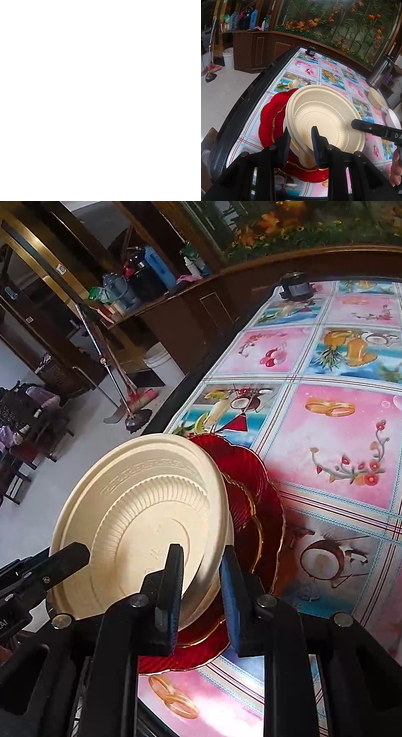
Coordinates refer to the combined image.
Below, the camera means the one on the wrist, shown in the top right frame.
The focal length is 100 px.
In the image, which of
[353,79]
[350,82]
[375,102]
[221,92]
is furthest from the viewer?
[221,92]

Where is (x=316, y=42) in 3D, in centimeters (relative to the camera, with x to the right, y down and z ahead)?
(20.8, -80.3, 112.9)

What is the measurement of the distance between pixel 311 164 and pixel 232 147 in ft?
0.483

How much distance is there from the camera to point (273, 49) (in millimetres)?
1261

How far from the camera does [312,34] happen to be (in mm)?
1113

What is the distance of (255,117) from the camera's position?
19.3 cm

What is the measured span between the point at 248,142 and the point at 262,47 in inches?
58.03

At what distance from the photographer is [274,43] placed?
3.883 feet

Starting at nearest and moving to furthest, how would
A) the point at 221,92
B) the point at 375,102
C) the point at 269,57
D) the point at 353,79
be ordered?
the point at 375,102 < the point at 353,79 < the point at 221,92 < the point at 269,57

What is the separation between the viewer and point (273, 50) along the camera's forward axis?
1279 mm

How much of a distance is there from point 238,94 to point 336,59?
1466 mm

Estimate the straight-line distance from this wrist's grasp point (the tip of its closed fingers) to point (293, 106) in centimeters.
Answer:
3.3

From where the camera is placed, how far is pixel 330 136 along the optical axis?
0.517 feet

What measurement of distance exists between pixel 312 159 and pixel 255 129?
0.429 ft

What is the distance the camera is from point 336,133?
6.50 inches

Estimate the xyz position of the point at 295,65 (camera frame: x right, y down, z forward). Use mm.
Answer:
(-29, -154, 406)

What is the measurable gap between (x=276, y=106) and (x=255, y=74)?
1513 mm

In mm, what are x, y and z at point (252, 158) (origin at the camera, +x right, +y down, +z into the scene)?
(-42, 49, 62)

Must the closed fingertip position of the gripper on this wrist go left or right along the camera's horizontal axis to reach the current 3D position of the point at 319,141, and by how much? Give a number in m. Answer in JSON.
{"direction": "right", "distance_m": 0.018}

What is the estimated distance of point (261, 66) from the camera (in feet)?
4.820

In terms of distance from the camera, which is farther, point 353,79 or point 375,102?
point 353,79

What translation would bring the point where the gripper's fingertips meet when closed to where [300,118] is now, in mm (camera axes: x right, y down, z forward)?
(-2, -8, 31)

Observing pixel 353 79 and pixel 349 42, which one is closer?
pixel 353 79

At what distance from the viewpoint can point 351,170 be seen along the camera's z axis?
0.175ft

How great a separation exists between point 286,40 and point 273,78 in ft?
3.812

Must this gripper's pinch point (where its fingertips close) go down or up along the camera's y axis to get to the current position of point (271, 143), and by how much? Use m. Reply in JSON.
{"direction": "down", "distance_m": 0.028}
